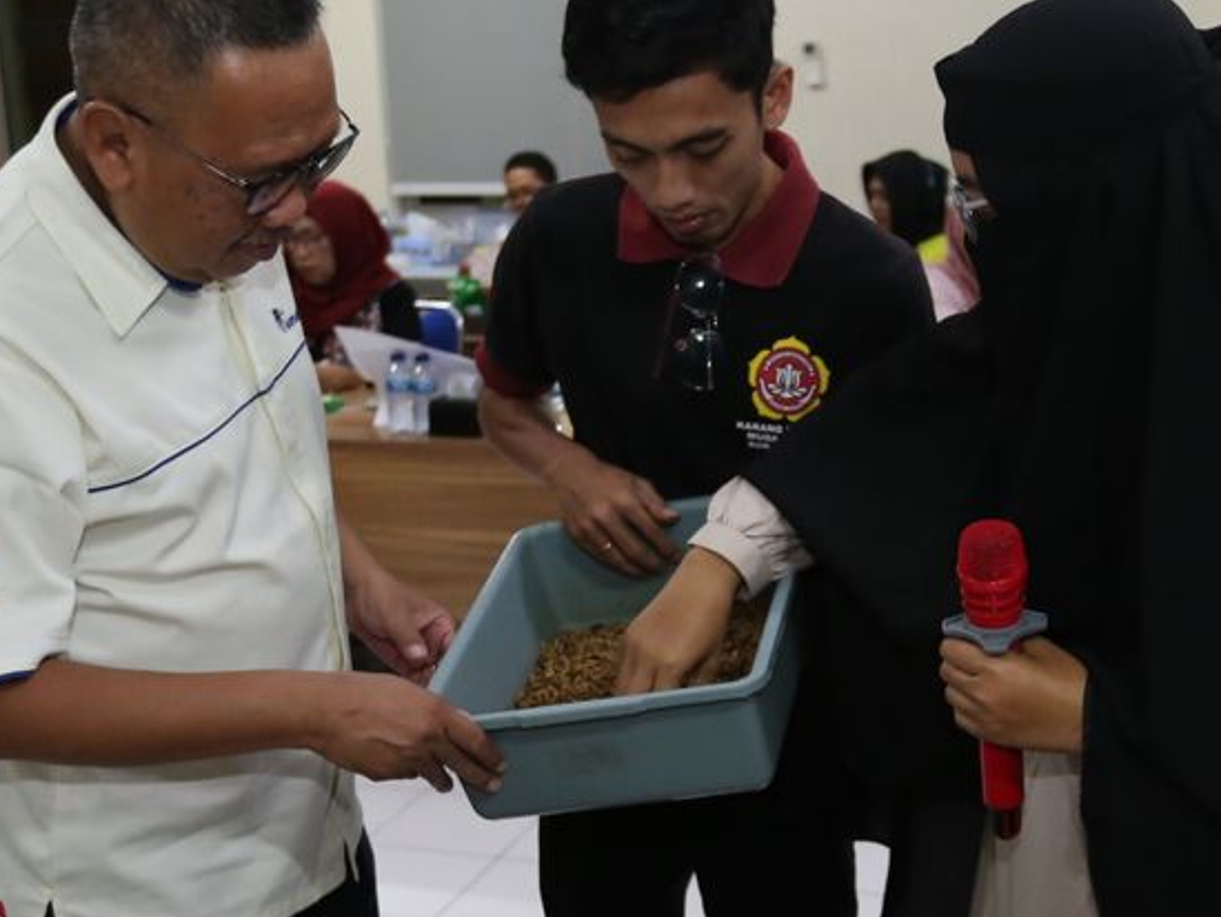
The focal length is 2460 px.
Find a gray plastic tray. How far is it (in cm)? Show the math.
Pixel: (609, 727)
Edge pixels: (451, 642), (782, 740)
Size in the image = √((782 − 451)² + (740 − 642)²) = 345 px
True size ≈ 28.7 cm
Depth = focal length × true size / size in the image = 2460 × 28.7 / 345 = 204.6 cm
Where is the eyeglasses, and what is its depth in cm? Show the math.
Pixel: (269, 178)
Edge pixels: (109, 103), (336, 167)
Size in the image = √((336 − 109)² + (167 − 103)²) = 236 px
True size ≈ 19.2 cm
Depth = focal length × true size / size in the image = 2460 × 19.2 / 236 = 200.1 cm
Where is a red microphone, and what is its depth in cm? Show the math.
Pixel: (995, 636)
Edge pixels: (989, 522), (1006, 838)
Size in the image = √((1006 − 989)² + (838 − 522)²) = 316 px
True size ≈ 24.9 cm
Depth = focal length × true size / size in the image = 2460 × 24.9 / 316 = 193.8 cm
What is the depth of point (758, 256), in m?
2.341
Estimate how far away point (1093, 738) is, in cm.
193.6
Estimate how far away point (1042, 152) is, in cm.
188.1
